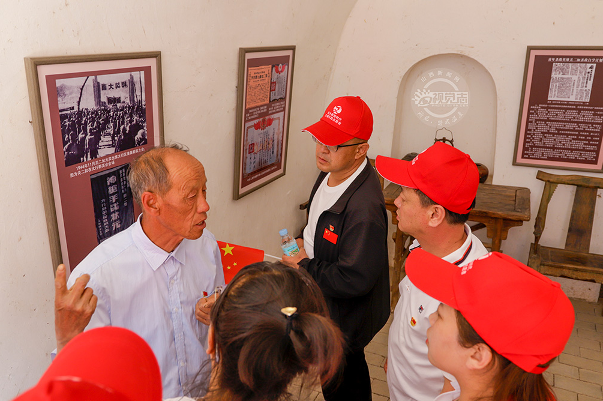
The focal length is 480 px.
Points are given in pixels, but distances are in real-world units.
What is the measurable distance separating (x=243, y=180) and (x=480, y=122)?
9.62 ft

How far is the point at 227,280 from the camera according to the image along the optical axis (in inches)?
102

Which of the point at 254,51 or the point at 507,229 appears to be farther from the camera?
the point at 507,229

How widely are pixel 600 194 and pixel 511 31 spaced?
187cm

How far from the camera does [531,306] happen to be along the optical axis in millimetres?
1293

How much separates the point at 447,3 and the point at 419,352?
389 centimetres

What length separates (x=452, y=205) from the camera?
218 cm

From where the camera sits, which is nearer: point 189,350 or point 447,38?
point 189,350

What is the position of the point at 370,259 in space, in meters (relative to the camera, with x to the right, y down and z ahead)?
(0.36, 0.30, 2.47)

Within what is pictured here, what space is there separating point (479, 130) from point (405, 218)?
341 centimetres

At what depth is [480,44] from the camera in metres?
4.79

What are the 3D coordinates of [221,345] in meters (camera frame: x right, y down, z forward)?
(-0.21, 0.37, 1.25)

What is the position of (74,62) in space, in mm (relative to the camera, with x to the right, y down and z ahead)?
(-971, -589, 2054)

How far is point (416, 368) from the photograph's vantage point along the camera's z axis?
82.8 inches

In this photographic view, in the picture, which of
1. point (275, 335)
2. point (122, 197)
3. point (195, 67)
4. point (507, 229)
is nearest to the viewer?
point (275, 335)

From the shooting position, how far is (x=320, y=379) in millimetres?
1280

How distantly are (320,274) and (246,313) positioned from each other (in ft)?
4.47

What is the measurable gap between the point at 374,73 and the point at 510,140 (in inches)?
63.1

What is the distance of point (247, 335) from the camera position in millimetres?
1184

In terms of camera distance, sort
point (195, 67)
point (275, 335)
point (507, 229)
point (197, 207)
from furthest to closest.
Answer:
point (507, 229) → point (195, 67) → point (197, 207) → point (275, 335)

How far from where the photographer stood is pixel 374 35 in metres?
5.12

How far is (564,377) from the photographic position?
13.0ft
